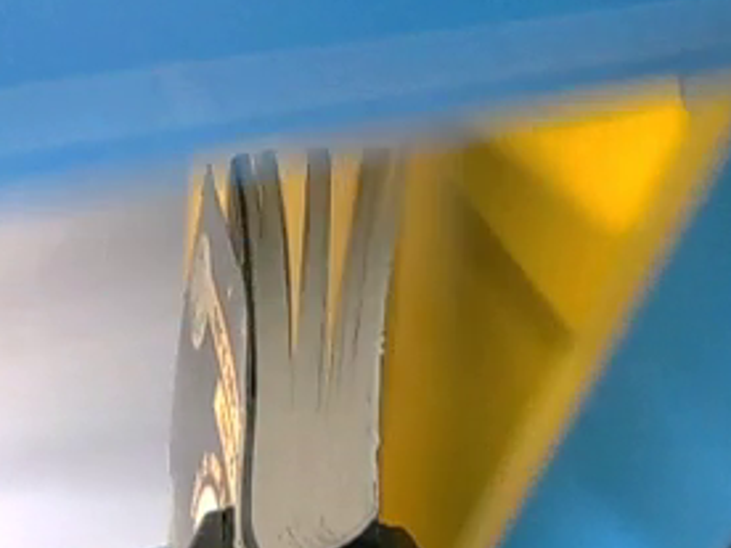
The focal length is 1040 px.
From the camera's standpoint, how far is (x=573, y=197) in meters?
0.19

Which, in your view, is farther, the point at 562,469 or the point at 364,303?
the point at 562,469

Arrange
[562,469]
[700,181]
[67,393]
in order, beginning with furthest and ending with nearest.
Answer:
[67,393] > [562,469] > [700,181]

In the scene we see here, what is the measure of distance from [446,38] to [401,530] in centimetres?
6.4

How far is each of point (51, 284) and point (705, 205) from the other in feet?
1.48

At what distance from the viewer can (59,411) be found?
2.474 ft

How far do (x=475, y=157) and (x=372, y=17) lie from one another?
0.274 ft

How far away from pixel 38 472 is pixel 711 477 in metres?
0.57

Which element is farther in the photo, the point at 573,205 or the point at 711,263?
the point at 711,263

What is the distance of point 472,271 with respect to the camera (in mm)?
229

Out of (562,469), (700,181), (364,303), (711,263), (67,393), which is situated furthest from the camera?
(67,393)

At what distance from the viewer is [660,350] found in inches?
15.08

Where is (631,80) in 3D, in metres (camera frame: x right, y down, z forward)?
(0.037, -0.027, 0.151)

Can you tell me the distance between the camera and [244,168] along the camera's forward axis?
13.1cm

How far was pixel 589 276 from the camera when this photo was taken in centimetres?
19.4

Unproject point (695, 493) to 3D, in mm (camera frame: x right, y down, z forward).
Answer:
(122, 81, 379)

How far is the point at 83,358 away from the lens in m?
0.73

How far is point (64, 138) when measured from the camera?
11.9 cm

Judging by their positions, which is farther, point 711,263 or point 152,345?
point 152,345

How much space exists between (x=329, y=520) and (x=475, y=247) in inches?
4.48

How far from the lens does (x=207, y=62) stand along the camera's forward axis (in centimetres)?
12.7

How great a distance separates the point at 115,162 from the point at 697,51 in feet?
0.28

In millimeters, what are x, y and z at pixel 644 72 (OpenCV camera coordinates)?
(39, -28, 152)
